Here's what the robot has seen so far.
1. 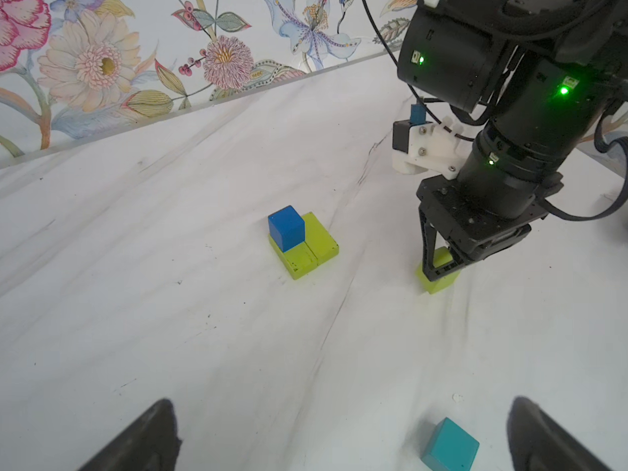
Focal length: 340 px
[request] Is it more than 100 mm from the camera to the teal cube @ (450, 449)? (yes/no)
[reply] yes
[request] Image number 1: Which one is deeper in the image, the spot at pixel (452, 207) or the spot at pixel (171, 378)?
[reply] the spot at pixel (171, 378)
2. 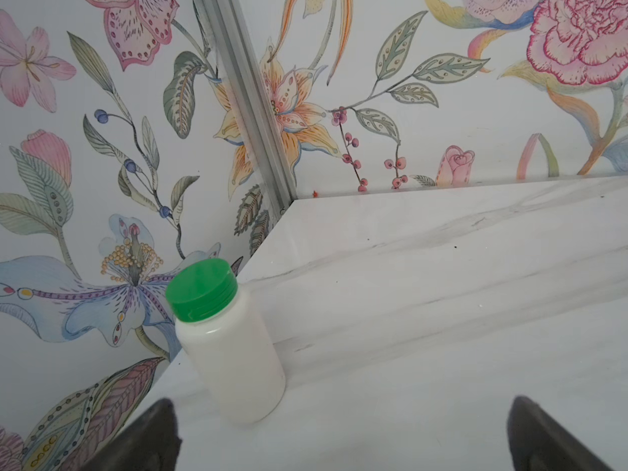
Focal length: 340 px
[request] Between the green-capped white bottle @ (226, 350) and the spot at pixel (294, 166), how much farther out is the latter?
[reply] roughly 349 mm
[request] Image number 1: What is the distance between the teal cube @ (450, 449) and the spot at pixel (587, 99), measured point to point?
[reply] roughly 242 mm
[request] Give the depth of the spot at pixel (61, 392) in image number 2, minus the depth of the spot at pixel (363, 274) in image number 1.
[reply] -79 mm
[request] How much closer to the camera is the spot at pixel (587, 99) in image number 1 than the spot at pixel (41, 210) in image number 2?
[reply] 117 mm
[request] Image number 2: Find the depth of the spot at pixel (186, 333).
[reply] roughly 210 mm
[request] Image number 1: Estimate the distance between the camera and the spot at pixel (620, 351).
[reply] roughly 323 mm
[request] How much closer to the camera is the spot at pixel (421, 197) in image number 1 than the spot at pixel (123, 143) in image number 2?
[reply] 83 mm
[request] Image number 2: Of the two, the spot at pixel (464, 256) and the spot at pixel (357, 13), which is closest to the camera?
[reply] the spot at pixel (464, 256)
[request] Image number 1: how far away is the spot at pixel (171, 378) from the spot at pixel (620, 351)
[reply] roughly 441 mm
